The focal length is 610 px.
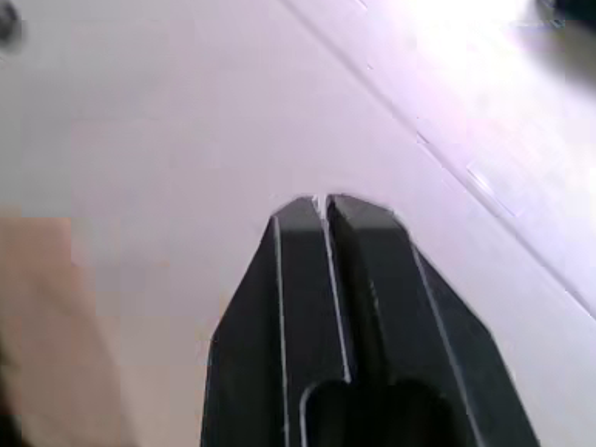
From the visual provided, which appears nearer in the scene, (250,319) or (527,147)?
(250,319)

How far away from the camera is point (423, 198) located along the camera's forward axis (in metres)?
0.280

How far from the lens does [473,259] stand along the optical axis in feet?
0.856

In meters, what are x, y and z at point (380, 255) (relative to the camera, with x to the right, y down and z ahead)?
(0.010, 0.004, 0.074)

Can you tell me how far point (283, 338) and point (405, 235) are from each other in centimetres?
2.3

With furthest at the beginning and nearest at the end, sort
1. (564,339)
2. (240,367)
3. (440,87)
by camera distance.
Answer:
(440,87) > (564,339) > (240,367)

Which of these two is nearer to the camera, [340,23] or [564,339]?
[564,339]

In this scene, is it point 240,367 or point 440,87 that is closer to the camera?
point 240,367

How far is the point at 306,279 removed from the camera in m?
0.071

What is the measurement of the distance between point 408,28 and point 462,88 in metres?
0.057

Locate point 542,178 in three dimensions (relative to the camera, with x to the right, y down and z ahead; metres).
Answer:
(0.119, -0.022, 0.298)

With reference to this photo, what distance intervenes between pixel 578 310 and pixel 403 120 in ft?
0.403

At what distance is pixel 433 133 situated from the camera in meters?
0.309

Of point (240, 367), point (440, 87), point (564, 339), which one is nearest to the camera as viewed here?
point (240, 367)

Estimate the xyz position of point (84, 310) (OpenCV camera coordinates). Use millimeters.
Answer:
(-52, 21, 146)

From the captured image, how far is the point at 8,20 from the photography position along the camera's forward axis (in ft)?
0.601

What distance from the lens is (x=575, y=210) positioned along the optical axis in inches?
11.30

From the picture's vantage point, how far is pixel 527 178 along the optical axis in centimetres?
29.7

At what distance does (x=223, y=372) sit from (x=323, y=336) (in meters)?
0.011

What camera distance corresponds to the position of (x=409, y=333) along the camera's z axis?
0.065 metres

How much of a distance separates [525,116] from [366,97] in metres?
0.086

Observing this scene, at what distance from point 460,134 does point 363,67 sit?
6.7cm

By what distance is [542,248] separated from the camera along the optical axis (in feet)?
0.885
